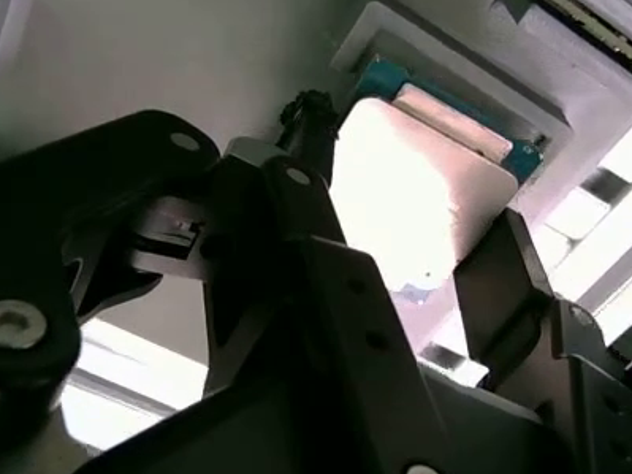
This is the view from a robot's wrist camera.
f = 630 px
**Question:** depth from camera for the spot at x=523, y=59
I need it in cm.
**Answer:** Roughly 14.6 centimeters from the viewpoint.

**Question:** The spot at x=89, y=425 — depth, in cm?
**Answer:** Somewhere near 25.0 centimeters.

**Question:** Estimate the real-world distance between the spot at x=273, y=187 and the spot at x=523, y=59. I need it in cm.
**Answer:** Looks like 7.7 centimeters.

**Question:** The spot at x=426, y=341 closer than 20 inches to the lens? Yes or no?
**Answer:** Yes.

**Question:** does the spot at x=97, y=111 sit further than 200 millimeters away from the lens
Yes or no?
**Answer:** No.

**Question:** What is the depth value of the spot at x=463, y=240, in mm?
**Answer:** Somewhere near 152 millimeters.

